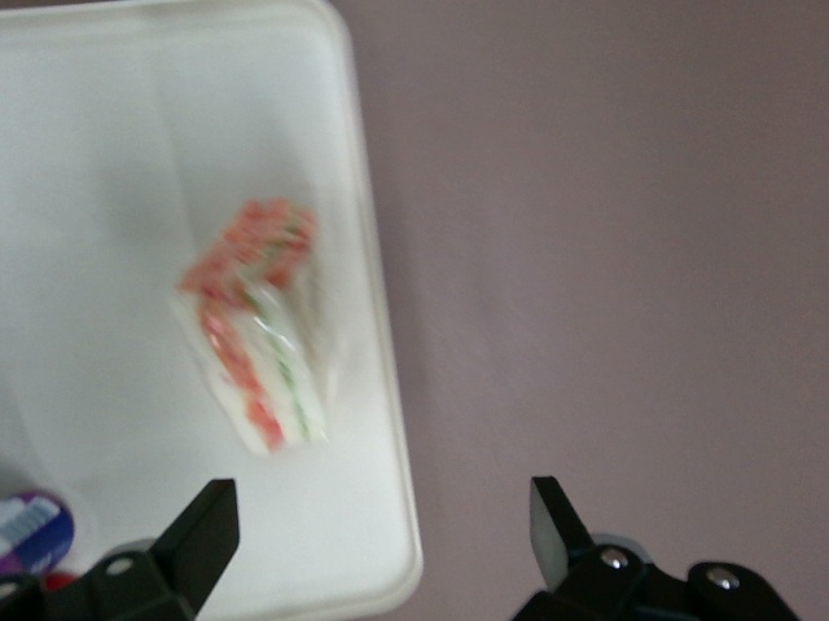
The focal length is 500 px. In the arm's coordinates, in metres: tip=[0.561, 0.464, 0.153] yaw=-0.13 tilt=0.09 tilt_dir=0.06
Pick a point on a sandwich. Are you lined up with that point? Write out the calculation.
Sandwich: at (259, 337)
Spot straight below the gripper: (382, 369)
Error right in the picture ≈ -0.062 m
Error up in the picture ≈ 0.031 m
Picture right, in the arm's axes = (cos(yaw), sin(yaw)) = (cos(-0.13), sin(-0.13)) = (0.992, -0.130)
Picture up, in the arm's axes = (-sin(yaw), cos(yaw)) = (0.130, 0.992)
Move = error right * picture right + error up * picture up = -0.062 * (0.992, -0.130) + 0.031 * (0.130, 0.992) = (-0.057, 0.039) m
New position = tip + move = (0.561, 0.464) + (-0.057, 0.039) = (0.504, 0.503) m
Distance to move = sqrt((-0.057)^2 + 0.039^2) = 0.069 m
Lined up (within 0.02 m)? 0.069 >= 0.02, so no
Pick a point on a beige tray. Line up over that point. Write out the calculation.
Beige tray: at (130, 155)
Spot straight below the gripper: (382, 369)
Error right in the picture ≈ -0.141 m
Error up in the picture ≈ 0.132 m
Picture right, in the arm's axes = (cos(yaw), sin(yaw)) = (cos(-0.13), sin(-0.13)) = (0.992, -0.130)
Picture up, in the arm's axes = (-sin(yaw), cos(yaw)) = (0.130, 0.992)
Move = error right * picture right + error up * picture up = -0.141 * (0.992, -0.130) + 0.132 * (0.130, 0.992) = (-0.123, 0.149) m
New position = tip + move = (0.561, 0.464) + (-0.123, 0.149) = (0.438, 0.613) m
Distance to move = sqrt((-0.123)^2 + 0.149^2) = 0.193 m
Lined up to begin with (within 0.02 m)? 0.193 >= 0.02, so no
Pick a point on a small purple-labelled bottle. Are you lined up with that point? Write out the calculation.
Small purple-labelled bottle: at (26, 531)
Spot straight below the gripper: (382, 369)
Error right in the picture ≈ -0.201 m
Error up in the picture ≈ -0.076 m
Picture right, in the arm's axes = (cos(yaw), sin(yaw)) = (cos(-0.13), sin(-0.13)) = (0.992, -0.130)
Picture up, in the arm's axes = (-sin(yaw), cos(yaw)) = (0.130, 0.992)
Move = error right * picture right + error up * picture up = -0.201 * (0.992, -0.130) + (-0.076) * (0.130, 0.992) = (-0.209, -0.049) m
New position = tip + move = (0.561, 0.464) + (-0.209, -0.049) = (0.352, 0.415) m
Distance to move = sqrt((-0.209)^2 + (-0.049)^2) = 0.215 m
Lined up (within 0.02 m)? 0.215 >= 0.02, so no
